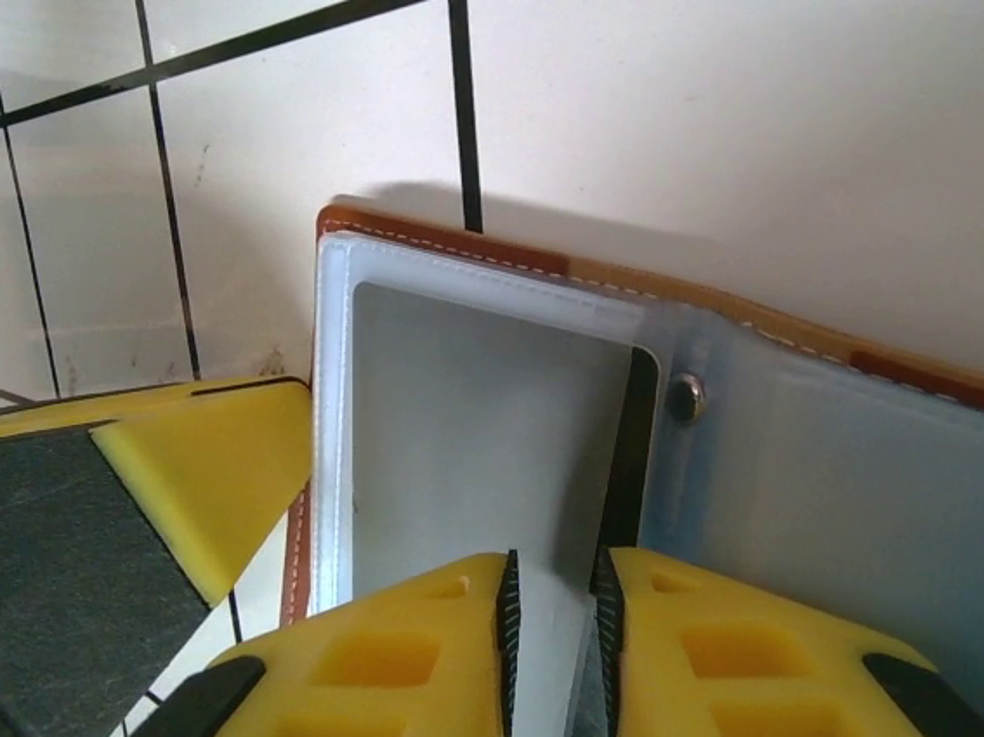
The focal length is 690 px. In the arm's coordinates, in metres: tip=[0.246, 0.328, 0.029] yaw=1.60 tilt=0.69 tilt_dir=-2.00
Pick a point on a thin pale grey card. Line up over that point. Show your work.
Thin pale grey card: pixel (485, 430)
Where the gripper would land: (597, 557)
Error right in the picture: about -0.021 m
Error up in the picture: about 0.016 m
Picture right, in the arm's axes = (cos(yaw), sin(yaw)) = (cos(1.60), sin(1.60)) = (-0.029, 1.000)
Picture up, in the arm's axes = (-sin(yaw), cos(yaw)) = (-1.000, -0.029)
Move = error right * picture right + error up * picture up = -0.021 * (-0.029, 1.000) + 0.016 * (-1.000, -0.029) = (-0.015, -0.021) m
Target = tip + move = (0.246, 0.328) + (-0.015, -0.021) = (0.231, 0.307) m
Distance to move = sqrt((-0.015)^2 + (-0.021)^2) = 0.026 m
Lined up before the move (within 0.02 m)? 0.026 >= 0.02, so no
